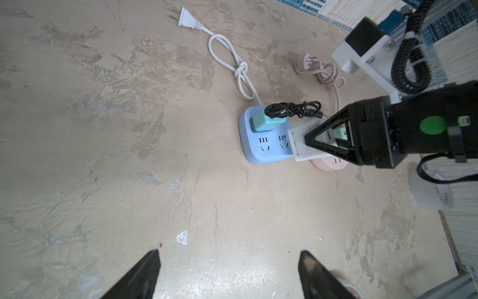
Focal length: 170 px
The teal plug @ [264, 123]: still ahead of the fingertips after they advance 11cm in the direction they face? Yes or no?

Yes.

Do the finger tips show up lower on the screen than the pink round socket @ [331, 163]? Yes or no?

Yes.

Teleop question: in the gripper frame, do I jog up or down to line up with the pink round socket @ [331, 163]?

Down.

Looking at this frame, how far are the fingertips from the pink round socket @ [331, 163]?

Roughly 32.0cm.

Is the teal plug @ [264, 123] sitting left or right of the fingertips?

Right.

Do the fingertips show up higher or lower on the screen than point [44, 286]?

Higher.

